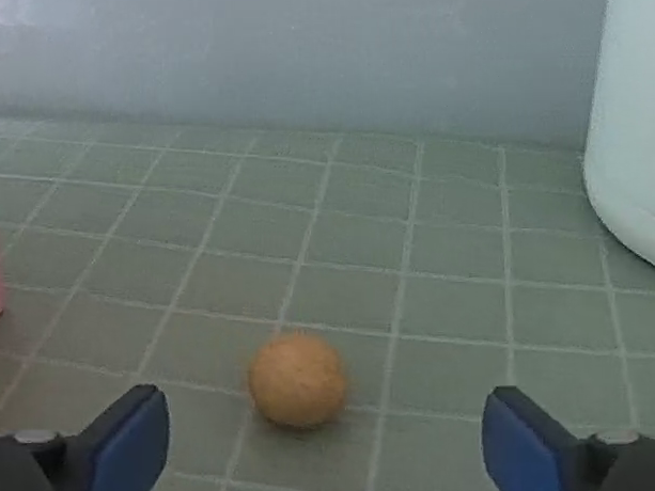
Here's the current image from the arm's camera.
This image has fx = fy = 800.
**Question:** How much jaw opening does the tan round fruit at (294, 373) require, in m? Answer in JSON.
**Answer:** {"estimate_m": 0.026}

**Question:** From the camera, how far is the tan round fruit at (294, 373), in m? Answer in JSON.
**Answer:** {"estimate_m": 0.206}

